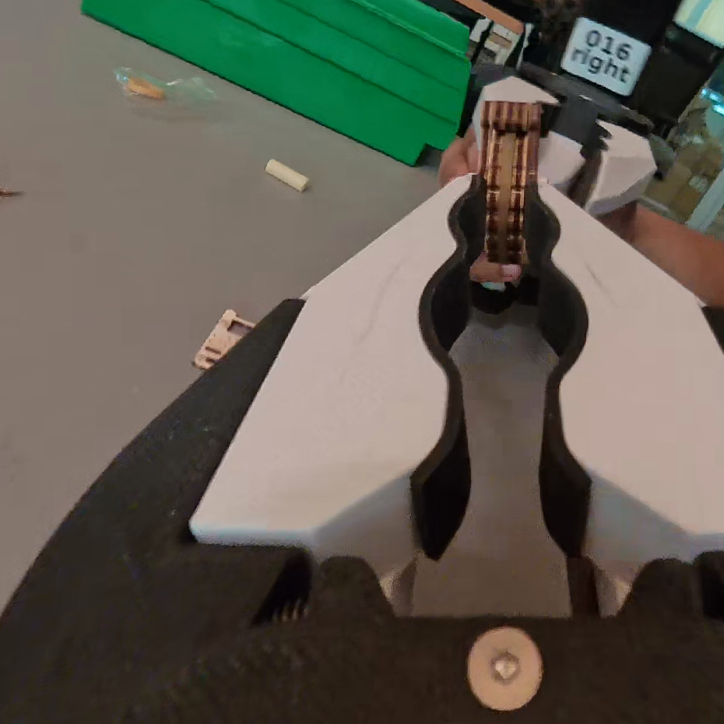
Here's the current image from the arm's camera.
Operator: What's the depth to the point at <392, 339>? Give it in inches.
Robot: 3.6
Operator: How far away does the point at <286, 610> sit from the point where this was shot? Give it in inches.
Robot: 2.7
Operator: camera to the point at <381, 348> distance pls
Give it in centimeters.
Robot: 8.9
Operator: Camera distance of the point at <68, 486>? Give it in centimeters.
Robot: 20.5
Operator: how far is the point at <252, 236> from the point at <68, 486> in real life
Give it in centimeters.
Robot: 16.4
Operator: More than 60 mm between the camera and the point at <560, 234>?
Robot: yes
